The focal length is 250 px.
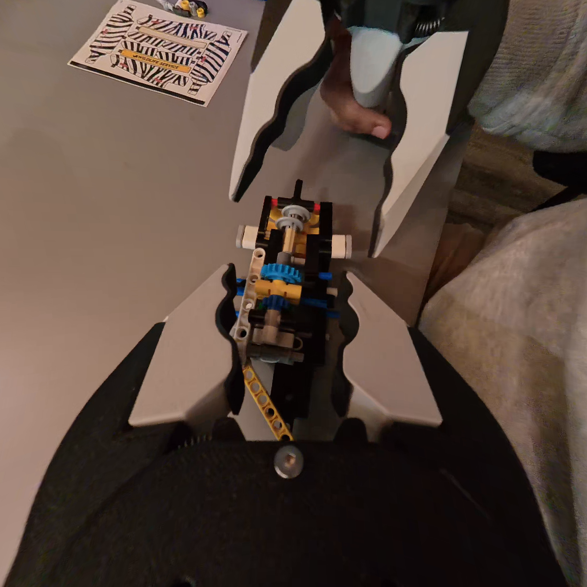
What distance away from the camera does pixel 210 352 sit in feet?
0.261

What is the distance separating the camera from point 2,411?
157mm

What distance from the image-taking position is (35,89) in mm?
229

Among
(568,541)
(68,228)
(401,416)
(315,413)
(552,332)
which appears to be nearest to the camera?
(401,416)

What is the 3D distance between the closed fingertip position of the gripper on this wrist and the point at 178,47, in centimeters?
27.8

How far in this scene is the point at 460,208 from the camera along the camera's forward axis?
3.350 ft

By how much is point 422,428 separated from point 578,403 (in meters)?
0.090

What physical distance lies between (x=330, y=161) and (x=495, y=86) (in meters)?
0.124

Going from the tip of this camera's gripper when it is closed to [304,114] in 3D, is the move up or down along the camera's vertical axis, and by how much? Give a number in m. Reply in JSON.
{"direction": "up", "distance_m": 0.107}

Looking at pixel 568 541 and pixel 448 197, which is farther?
pixel 448 197

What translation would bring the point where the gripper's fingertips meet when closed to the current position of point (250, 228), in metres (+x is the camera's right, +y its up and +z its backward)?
(-0.027, 0.026, -0.001)

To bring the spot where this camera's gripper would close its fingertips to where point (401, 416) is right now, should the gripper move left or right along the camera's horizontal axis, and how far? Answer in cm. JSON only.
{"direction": "right", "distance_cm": 2.7}

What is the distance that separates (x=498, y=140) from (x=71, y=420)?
64.19 inches

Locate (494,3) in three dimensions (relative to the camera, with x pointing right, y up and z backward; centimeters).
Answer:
(8.4, 12.2, -10.3)

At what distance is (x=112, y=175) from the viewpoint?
0.207 metres

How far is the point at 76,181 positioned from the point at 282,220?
18.9 centimetres

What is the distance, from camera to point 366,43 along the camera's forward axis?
13.5 centimetres

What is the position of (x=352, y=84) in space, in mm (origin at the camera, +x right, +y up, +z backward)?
(40, 142, -167)

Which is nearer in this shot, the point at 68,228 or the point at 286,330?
the point at 286,330

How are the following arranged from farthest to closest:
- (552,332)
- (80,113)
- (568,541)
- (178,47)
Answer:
(178,47) > (80,113) > (552,332) > (568,541)

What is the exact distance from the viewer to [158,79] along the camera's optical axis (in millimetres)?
236

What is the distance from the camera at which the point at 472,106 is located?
0.197 metres

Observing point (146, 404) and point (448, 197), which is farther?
point (448, 197)

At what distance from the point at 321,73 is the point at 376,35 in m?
0.035

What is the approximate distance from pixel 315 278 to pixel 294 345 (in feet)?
0.129

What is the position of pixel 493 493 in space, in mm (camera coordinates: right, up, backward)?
(40, -40, -49)

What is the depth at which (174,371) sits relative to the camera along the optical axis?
0.074 m
